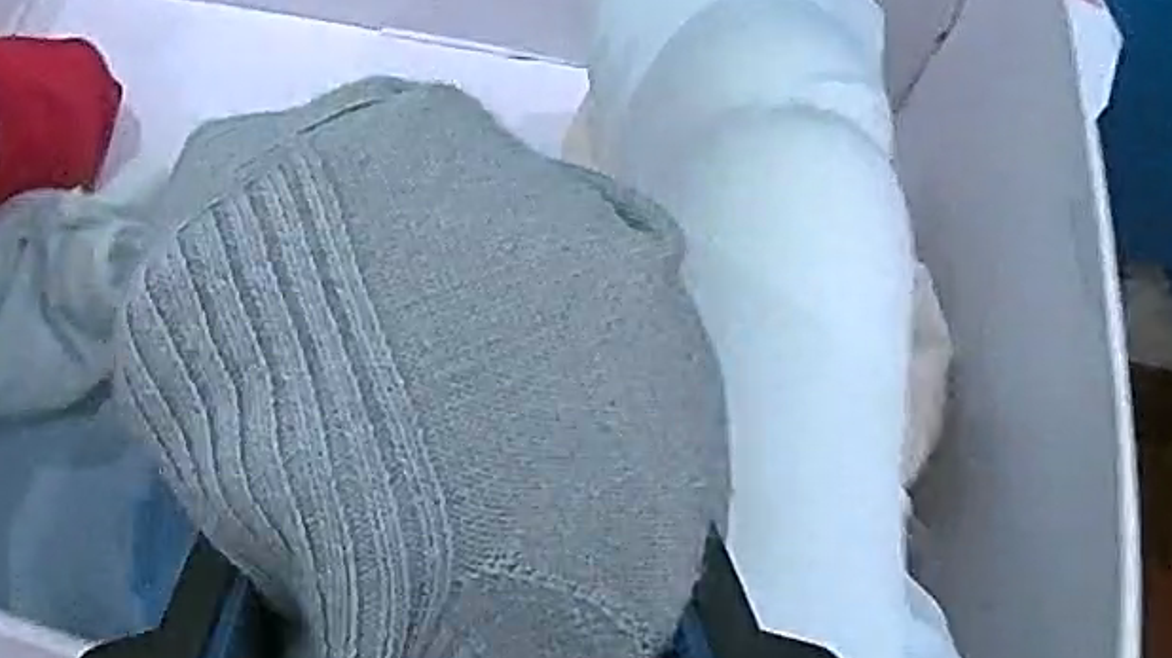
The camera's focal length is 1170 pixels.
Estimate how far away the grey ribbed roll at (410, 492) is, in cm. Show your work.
Actual span ≈ 4.8 cm
Edges: (205, 536), (722, 427)
Span in the image = sqrt((722 - 205)^2 + (536 - 427)^2) = 528 px
Depth = focal length * actual span / span in the image = 1170 * 4.8 / 528 = 10.6 cm
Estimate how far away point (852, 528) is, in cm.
16.5
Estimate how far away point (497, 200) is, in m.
0.11
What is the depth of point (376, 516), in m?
0.09
